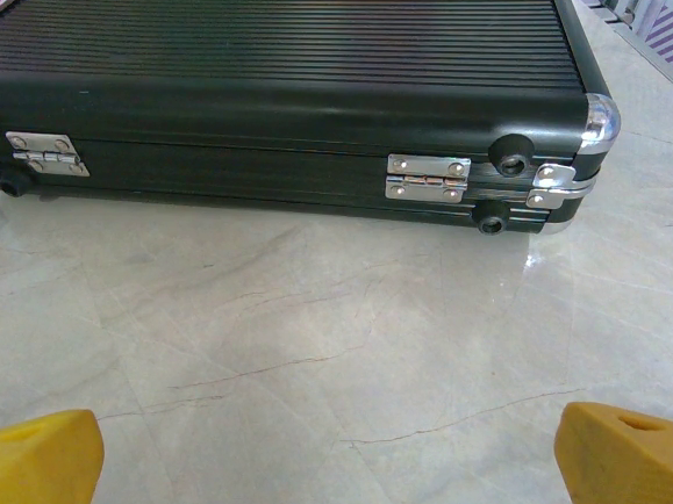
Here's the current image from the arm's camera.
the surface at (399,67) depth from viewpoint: 18.6cm.
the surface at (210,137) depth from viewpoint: 18.5cm.
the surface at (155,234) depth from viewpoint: 21.8cm.
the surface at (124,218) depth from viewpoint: 22.6cm.
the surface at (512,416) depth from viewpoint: 15.8cm.
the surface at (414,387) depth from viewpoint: 16.6cm.
